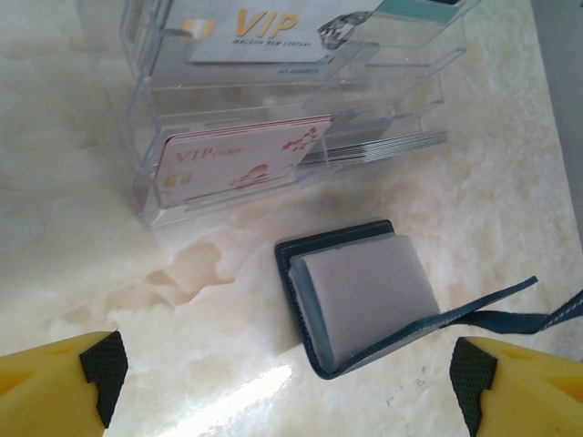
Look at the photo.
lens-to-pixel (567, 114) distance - 22.4 inches.
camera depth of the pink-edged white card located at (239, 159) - 6.5 inches.
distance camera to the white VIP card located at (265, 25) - 5.1 inches.
